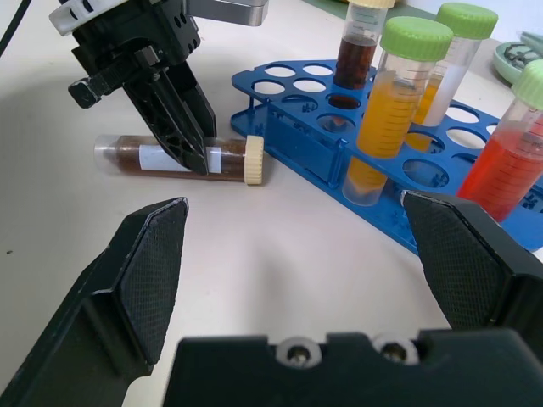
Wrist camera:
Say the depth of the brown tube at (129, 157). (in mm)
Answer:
I'd estimate 222 millimetres.
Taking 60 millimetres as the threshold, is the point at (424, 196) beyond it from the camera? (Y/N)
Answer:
Y
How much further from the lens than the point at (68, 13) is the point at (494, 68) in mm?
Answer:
310 millimetres farther.
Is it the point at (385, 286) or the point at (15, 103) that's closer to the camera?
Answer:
Pretty sure it's the point at (385, 286).
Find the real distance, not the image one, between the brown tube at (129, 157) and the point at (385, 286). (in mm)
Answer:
Approximately 180 millimetres.
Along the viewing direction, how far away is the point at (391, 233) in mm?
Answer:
Estimated at 212 millimetres.
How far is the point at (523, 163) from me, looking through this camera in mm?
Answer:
About 151 millimetres from the camera.
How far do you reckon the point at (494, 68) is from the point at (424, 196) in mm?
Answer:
The distance is about 502 millimetres.
